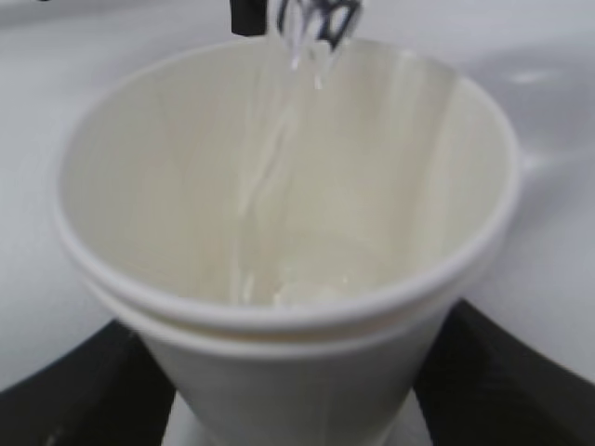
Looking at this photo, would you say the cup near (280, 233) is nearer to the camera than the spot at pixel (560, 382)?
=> No.
